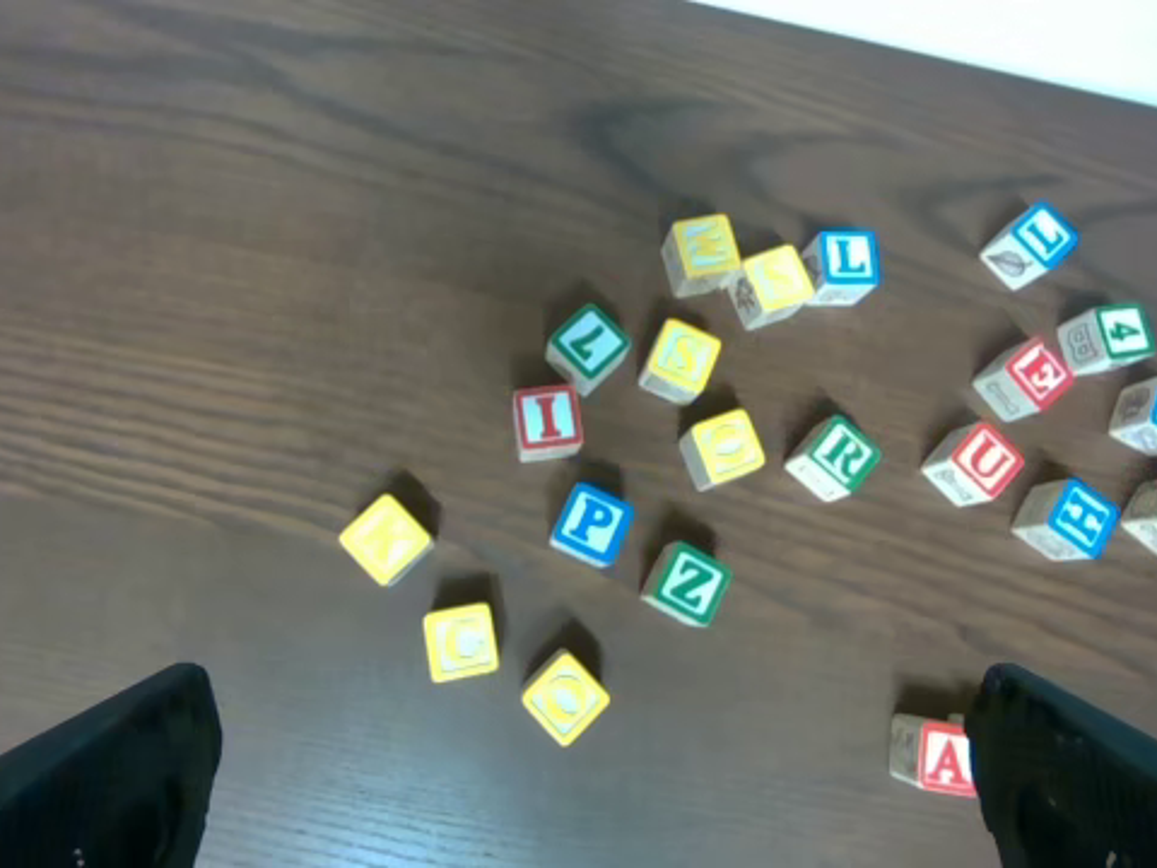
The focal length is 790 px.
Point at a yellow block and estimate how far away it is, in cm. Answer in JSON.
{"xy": [384, 538], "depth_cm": 35.2}
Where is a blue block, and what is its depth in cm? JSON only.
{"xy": [589, 534], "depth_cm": 36.4}
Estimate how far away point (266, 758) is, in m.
0.356
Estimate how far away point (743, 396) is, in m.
0.418
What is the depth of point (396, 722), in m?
0.365
